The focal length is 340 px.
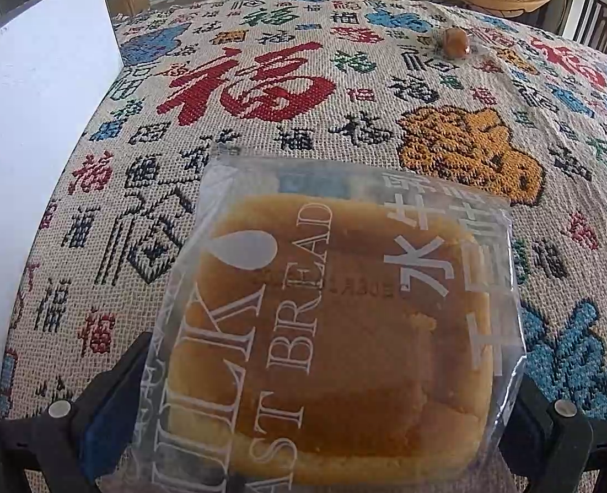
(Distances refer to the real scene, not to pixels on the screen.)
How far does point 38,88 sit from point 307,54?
200 millimetres

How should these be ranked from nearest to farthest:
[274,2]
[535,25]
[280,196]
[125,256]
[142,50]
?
[280,196] → [125,256] → [142,50] → [274,2] → [535,25]

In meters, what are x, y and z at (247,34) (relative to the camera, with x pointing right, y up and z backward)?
(-0.055, 0.204, -0.280)

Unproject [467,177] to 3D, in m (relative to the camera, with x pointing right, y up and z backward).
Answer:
(0.085, 0.036, -0.160)

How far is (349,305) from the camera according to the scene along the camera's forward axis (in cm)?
7.7

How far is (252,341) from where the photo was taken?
7.4 cm

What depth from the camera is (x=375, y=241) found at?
8.5 centimetres

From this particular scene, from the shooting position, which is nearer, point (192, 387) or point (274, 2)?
point (192, 387)

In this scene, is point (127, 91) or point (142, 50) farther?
point (142, 50)

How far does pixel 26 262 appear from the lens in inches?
5.35

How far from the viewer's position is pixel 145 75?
24.0cm

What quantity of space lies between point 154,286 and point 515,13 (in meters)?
2.042

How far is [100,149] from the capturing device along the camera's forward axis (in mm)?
182

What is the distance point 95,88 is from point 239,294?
234 mm

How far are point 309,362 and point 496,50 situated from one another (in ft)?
1.185

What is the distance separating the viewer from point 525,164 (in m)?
0.167

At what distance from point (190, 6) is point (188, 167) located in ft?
1.196

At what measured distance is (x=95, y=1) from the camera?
7.08 inches

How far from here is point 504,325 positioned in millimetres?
74

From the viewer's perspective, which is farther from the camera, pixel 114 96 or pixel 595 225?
pixel 114 96

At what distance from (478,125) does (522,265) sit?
0.340 feet

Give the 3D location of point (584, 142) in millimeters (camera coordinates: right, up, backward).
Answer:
(216, 79, -187)

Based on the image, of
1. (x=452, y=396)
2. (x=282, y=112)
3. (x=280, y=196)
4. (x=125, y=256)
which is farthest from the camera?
(x=282, y=112)
